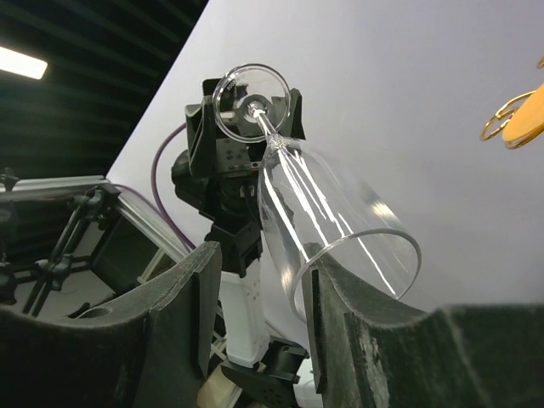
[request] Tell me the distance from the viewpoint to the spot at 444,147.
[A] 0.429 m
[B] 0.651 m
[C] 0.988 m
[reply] [B] 0.651 m
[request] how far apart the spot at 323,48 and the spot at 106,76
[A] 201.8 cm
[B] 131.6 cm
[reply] [A] 201.8 cm
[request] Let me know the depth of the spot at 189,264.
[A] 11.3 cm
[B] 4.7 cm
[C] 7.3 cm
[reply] [A] 11.3 cm
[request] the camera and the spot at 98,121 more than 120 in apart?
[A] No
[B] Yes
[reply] [A] No
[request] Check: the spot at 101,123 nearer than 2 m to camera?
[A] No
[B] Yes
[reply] [A] No
